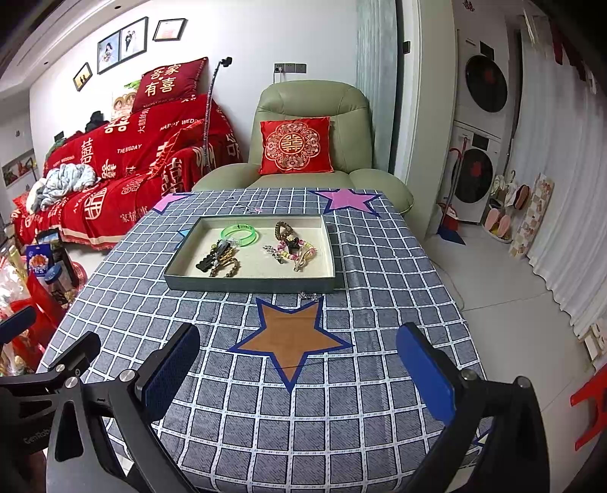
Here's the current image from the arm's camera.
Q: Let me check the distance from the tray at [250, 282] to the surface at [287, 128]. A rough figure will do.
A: The distance is about 115 centimeters.
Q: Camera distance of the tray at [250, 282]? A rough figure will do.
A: It's 36 centimeters away.
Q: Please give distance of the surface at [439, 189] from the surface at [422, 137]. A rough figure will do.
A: The distance is about 39 centimeters.
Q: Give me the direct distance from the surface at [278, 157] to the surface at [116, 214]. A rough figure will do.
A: That's roughly 110 centimeters.
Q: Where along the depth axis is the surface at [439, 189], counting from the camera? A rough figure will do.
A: Roughly 129 centimeters from the viewpoint.
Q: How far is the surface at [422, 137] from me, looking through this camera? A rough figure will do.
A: Roughly 108 centimeters.
